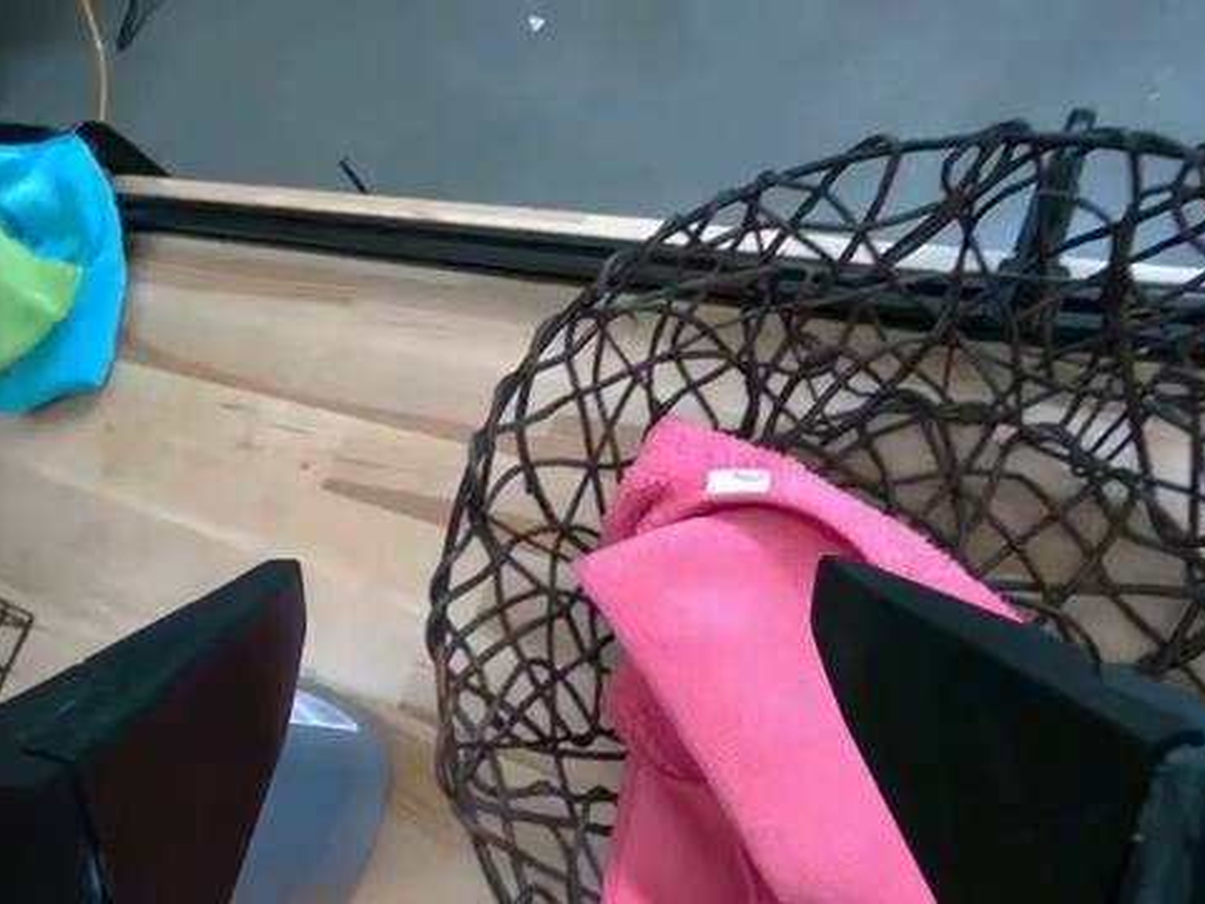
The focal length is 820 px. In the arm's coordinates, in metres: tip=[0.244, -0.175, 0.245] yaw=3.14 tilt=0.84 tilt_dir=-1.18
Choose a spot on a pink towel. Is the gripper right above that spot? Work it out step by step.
Pink towel: pixel (754, 814)
Where the gripper would land: (738, 712)
Offset right in the image ≈ 0.001 m
Offset up in the image ≈ -0.029 m
Image right, in the arm's axes = (cos(yaw), sin(yaw)) = (cos(3.14), sin(3.14)) = (-1.000, 0.002)
Image up, in the arm's axes = (-sin(yaw), cos(yaw)) = (-0.002, -1.000)
Move = offset right * image right + offset up * image up = 0.001 * (-1.000, 0.002) + (-0.029) * (-0.002, -1.000) = (-0.001, 0.029) m
Target = tip + move = (0.244, -0.175) + (-0.001, 0.029) = (0.243, -0.146) m
Distance to move = sqrt((-0.001)^2 + 0.029^2) = 0.029 m
Lined up (within 0.02 m)? 0.029 >= 0.02, so no
